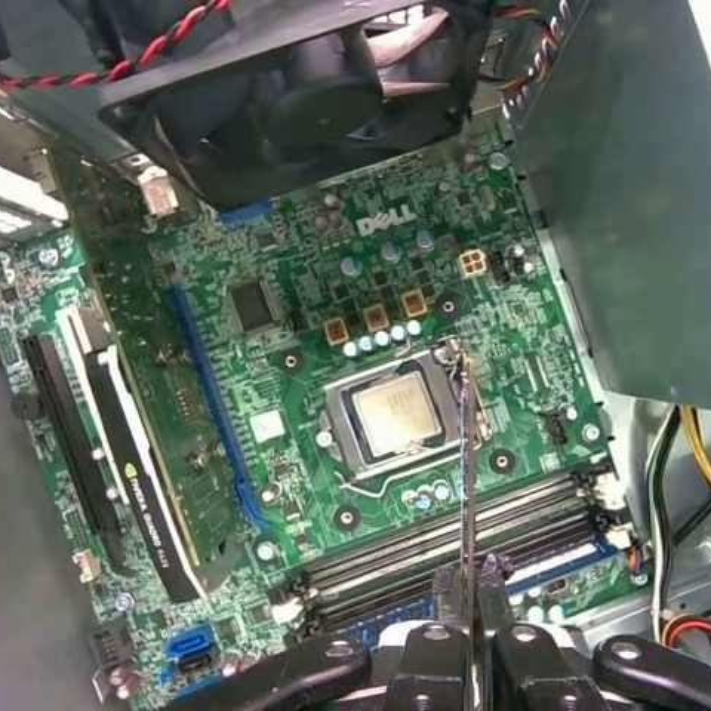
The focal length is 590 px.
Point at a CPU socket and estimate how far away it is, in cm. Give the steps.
Pixel: (393, 415)
Edge pixels: (331, 436), (458, 399)
Size in pixels = sqrt((458 - 331)**2 + (436 - 399)**2) = 132 px
True size ~ 5.9 cm
Depth = focal length * true size / size in pixels = 590 * 5.9 / 132 = 26.4 cm
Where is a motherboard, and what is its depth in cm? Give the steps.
Pixel: (234, 381)
Edge pixels: (40, 464), (563, 309)
Size in pixels = sqrt((563 - 40)**2 + (464 - 309)**2) = 545 px
True size ~ 24.5 cm
Depth = focal length * true size / size in pixels = 590 * 24.5 / 545 = 26.5 cm
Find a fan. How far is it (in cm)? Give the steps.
Pixel: (283, 97)
Edge pixels: (132, 143), (489, 24)
Size in pixels = sqrt((489 - 132)**2 + (143 - 24)**2) = 376 px
True size ~ 9.1 cm
Depth = focal length * true size / size in pixels = 590 * 9.1 / 376 = 14.3 cm
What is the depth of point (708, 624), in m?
0.247
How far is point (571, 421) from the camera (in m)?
0.272
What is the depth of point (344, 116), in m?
0.170
